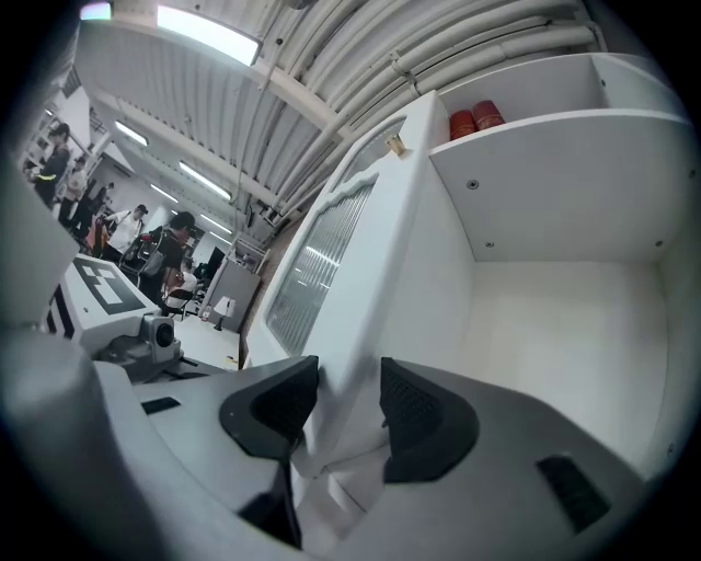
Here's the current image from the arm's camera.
Question: Give the depth of the surface at (x=405, y=335) relative to the camera. Answer in a sentence.
Answer: From the lens, the surface at (x=405, y=335) is about 12.2 cm away.

Question: How far off is the surface at (x=218, y=149) from whoever took this picture? Answer in a sentence.
Answer: The distance between the camera and the surface at (x=218, y=149) comes out to 179.2 cm.

Question: How much further from the camera does the surface at (x=219, y=170) appear to be than the surface at (x=356, y=378)? Answer in a sentence.
Answer: From the viewpoint, the surface at (x=219, y=170) is farther than the surface at (x=356, y=378) by approximately 192.9 cm.

Question: What's the distance from my viewpoint to the surface at (x=338, y=351)? Answer in a sentence.
Answer: The surface at (x=338, y=351) sits 10.3 cm from the camera.

Question: Measure the surface at (x=405, y=335) to the surface at (x=219, y=170), straight line. Answer in a sentence.
Answer: As the crow flies, the surface at (x=405, y=335) to the surface at (x=219, y=170) is 346.7 cm.

Question: How far off is the surface at (x=435, y=141) from whoever took this picture? Answer in a sentence.
Answer: In camera coordinates, the surface at (x=435, y=141) has a depth of 16.6 cm.

Question: Any idea how far the surface at (x=218, y=149) is from the surface at (x=356, y=378)? Answer in a sentence.
Answer: The distance from the surface at (x=218, y=149) to the surface at (x=356, y=378) is 341.2 cm.

